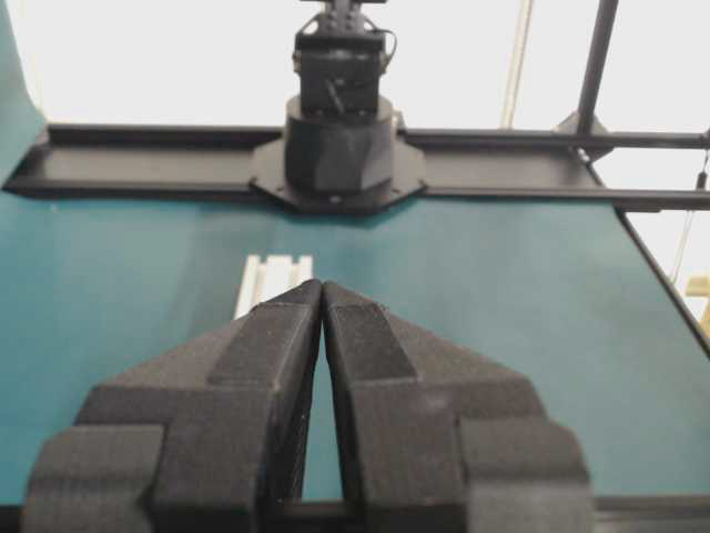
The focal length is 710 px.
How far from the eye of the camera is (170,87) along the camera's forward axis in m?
1.165

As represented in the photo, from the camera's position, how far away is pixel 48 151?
927mm

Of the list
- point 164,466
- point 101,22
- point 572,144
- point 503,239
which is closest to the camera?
point 164,466

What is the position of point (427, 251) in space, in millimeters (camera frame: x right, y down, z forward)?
(88, -11, 729)

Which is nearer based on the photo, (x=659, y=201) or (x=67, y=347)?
(x=67, y=347)

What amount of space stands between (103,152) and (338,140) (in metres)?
0.354

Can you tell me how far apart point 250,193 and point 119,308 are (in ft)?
0.798

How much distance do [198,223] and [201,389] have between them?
27.16 inches

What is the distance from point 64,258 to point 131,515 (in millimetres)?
682

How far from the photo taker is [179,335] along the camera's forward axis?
60.4 centimetres

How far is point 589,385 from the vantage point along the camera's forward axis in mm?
559

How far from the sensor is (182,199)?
822mm

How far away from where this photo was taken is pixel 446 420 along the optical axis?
8.9 centimetres

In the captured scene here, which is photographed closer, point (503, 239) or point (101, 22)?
point (503, 239)

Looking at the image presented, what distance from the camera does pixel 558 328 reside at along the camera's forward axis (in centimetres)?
62.2

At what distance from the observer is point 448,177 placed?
0.885 meters

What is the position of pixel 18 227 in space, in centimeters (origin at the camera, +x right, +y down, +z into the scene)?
(-35.0, -3.7, 75.9)

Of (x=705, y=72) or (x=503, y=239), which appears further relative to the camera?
(x=705, y=72)

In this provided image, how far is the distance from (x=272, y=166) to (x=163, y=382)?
2.560 feet

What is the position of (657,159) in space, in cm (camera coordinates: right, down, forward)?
(47.8, -15.5, 106.8)

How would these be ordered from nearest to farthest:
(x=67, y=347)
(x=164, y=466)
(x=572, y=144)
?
(x=164, y=466), (x=67, y=347), (x=572, y=144)

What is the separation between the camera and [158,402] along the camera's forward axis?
0.301 feet

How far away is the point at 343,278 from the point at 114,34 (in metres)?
0.678
